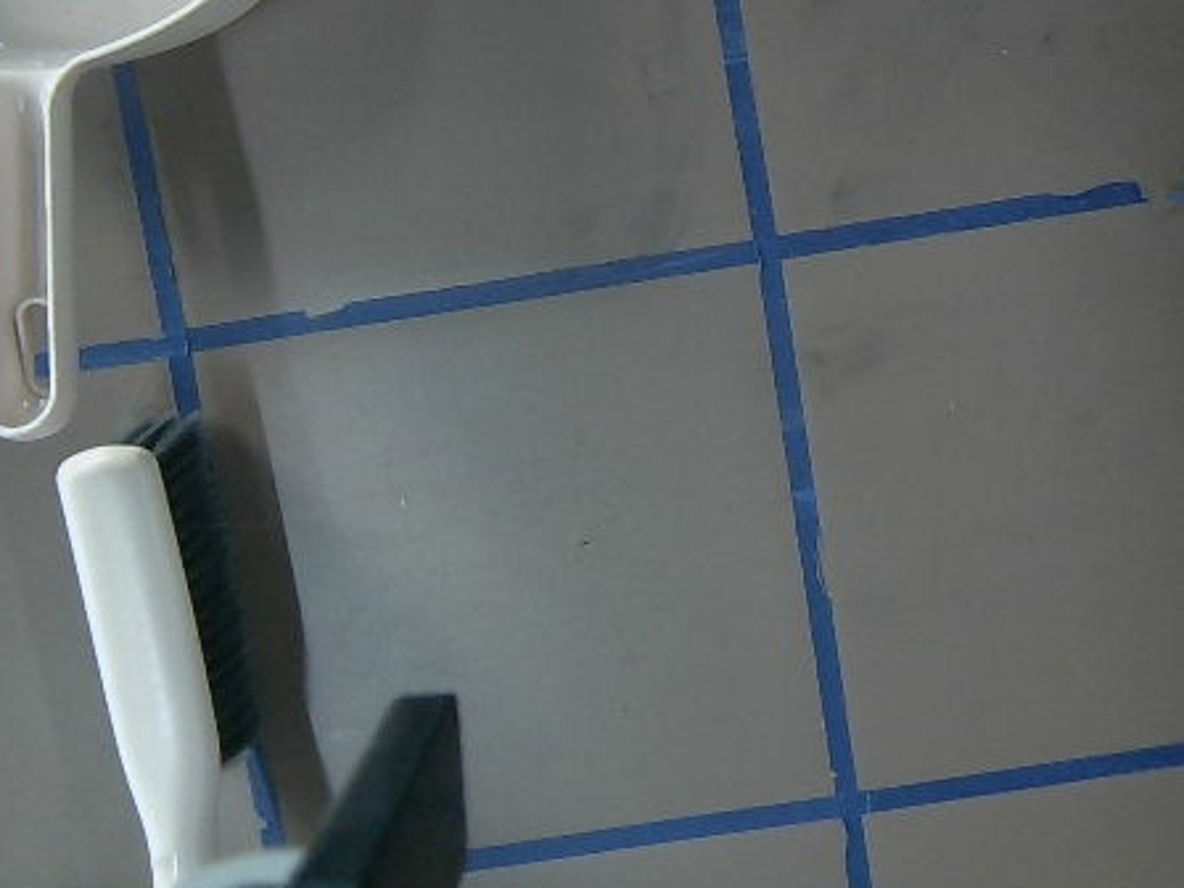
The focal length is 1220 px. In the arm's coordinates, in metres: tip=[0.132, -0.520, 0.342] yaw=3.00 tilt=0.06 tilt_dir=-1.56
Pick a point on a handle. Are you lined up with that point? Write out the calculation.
Handle: at (25, 165)
Where the gripper would land: (779, 386)
Gap right in the image ≈ -0.275 m
Gap up in the image ≈ 0.093 m
Image right, in the arm's axes = (cos(yaw), sin(yaw)) = (cos(3.00), sin(3.00)) = (-0.990, 0.141)
Image up, in the arm's axes = (-sin(yaw), cos(yaw)) = (-0.141, -0.990)
Move = gap right × image right + gap up × image up = -0.275 × (-0.990, 0.141) + 0.093 × (-0.141, -0.990) = (0.259, -0.131) m
Goal = tip + move = (0.132, -0.520) + (0.259, -0.131) = (0.391, -0.651) m
Distance to move = √(0.259² + (-0.131)²) = 0.290 m
Lined up (within 0.02 m)? 0.290 ≥ 0.02, so no
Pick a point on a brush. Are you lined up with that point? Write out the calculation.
Brush: at (141, 503)
Where the gripper would land: (779, 386)
Gap right in the image ≈ -0.239 m
Gap up in the image ≈ -0.033 m
Image right, in the arm's axes = (cos(yaw), sin(yaw)) = (cos(3.00), sin(3.00)) = (-0.990, 0.141)
Image up, in the arm's axes = (-sin(yaw), cos(yaw)) = (-0.141, -0.990)
Move = gap right × image right + gap up × image up = -0.239 × (-0.990, 0.141) + (-0.033) × (-0.141, -0.990) = (0.241, -0.001) m
Goal = tip + move = (0.132, -0.520) + (0.241, -0.001) = (0.373, -0.521) m
Distance to move = √(0.241² + (-0.001)²) = 0.241 m
Lined up (within 0.02 m)? 0.241 ≥ 0.02, so no
